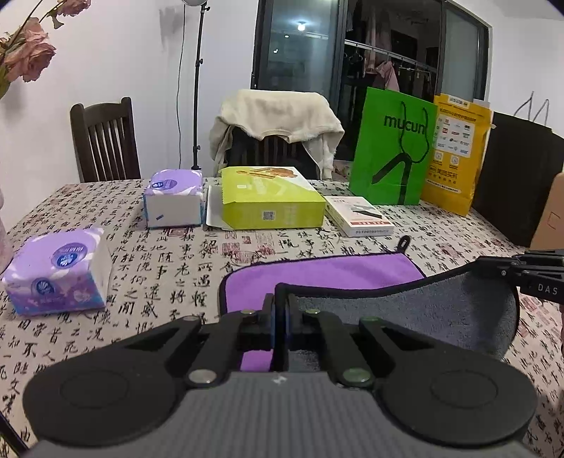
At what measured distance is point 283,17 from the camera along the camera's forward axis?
1.48 m

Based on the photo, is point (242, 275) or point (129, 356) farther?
point (242, 275)

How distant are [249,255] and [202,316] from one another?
0.416 ft

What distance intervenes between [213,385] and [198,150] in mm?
1741

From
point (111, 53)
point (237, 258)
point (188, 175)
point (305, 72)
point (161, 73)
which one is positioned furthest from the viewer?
point (305, 72)

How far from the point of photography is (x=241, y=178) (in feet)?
1.59

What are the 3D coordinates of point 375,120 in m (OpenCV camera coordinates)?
(0.206, -0.249, 0.509)

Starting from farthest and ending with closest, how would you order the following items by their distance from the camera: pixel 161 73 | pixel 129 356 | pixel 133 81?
1. pixel 161 73
2. pixel 133 81
3. pixel 129 356

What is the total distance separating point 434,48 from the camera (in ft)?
8.33

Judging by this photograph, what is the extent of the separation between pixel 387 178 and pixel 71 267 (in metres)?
0.60

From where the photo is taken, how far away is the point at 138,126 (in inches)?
41.39

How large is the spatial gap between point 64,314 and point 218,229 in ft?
0.90

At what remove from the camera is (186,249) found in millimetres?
362

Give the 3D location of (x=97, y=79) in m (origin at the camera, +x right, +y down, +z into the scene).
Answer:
(-0.644, -0.549, 0.637)

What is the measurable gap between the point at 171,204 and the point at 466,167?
677 mm

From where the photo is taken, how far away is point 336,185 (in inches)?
26.32

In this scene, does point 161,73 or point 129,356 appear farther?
point 161,73

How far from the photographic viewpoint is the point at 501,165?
532 mm

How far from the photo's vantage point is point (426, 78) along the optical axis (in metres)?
2.45

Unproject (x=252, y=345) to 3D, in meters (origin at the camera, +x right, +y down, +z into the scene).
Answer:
(-0.011, 0.041, 0.092)

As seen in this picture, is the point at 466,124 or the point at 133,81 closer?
the point at 466,124

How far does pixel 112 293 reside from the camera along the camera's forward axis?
0.873 ft

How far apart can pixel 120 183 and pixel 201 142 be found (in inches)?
43.96
